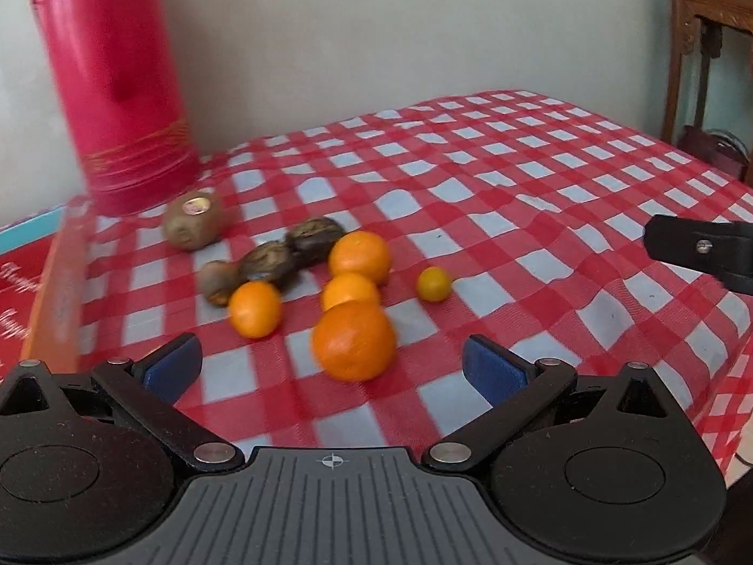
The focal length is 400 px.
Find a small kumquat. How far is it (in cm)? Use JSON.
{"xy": [434, 284], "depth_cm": 23.2}
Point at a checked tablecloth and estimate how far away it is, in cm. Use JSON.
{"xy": [521, 190], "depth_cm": 33.9}
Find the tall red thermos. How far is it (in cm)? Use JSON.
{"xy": [112, 66], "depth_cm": 32.2}
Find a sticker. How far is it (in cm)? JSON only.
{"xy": [196, 205], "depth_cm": 31.1}
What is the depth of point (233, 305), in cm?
22.6
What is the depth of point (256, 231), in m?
0.34
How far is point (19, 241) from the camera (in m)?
0.29
